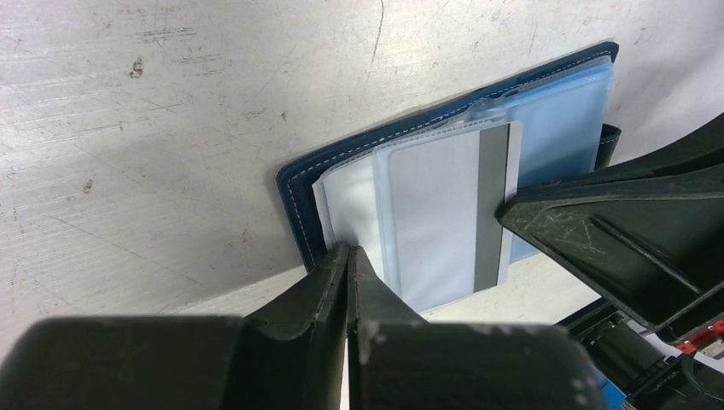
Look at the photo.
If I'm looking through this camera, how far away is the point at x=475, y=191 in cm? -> 15.3
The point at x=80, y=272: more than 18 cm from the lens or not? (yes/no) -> no
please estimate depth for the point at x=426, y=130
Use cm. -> 13.2
